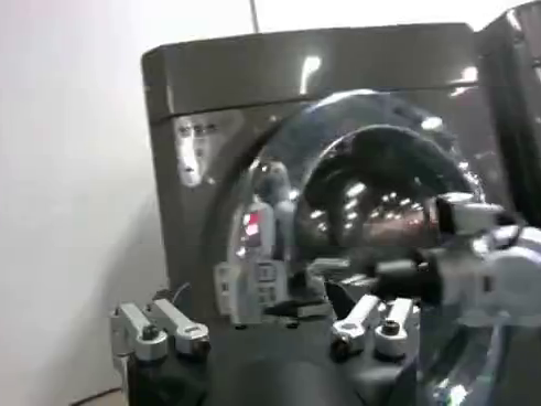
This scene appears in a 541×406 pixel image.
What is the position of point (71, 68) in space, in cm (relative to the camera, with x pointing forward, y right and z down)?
(148.9, -85.5, -57.4)

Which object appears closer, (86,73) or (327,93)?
(327,93)

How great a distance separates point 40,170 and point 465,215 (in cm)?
154.0

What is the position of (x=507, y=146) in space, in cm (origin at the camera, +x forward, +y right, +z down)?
(81.8, 50.6, -12.2)

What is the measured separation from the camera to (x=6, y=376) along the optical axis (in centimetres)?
129.1

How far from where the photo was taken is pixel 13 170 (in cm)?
138.8

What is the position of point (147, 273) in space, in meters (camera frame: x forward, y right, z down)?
(1.461, -0.510, 0.289)

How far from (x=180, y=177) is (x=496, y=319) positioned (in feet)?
1.634

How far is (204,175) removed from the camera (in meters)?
0.641

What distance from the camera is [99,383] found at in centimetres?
136.6

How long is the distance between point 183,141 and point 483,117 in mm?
605

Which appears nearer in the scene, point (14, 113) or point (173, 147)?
point (173, 147)

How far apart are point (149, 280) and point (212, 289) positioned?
950mm

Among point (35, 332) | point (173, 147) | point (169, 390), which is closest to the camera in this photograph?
point (169, 390)

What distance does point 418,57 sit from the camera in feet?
2.460

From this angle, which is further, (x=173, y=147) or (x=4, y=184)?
(x=4, y=184)

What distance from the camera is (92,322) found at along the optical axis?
1.387 m

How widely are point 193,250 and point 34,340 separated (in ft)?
3.738

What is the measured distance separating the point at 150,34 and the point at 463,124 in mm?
1376

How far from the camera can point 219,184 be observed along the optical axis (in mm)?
642

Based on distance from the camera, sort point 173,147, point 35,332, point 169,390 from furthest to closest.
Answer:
point 35,332, point 173,147, point 169,390

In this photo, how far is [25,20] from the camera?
1.471 meters

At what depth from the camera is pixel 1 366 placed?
1.292m
